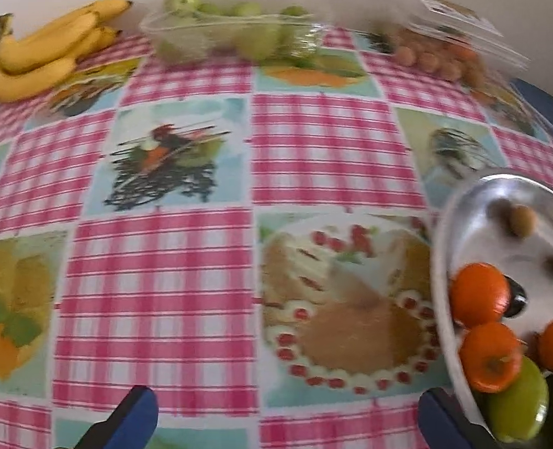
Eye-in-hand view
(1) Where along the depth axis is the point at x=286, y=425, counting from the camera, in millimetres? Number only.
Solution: 132
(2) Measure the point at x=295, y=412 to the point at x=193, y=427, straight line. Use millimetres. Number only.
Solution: 52
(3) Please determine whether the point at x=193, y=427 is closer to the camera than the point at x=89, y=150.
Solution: yes
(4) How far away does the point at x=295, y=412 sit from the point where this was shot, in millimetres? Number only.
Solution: 136
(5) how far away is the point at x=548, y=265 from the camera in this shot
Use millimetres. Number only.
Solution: 192
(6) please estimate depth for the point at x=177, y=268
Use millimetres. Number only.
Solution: 176
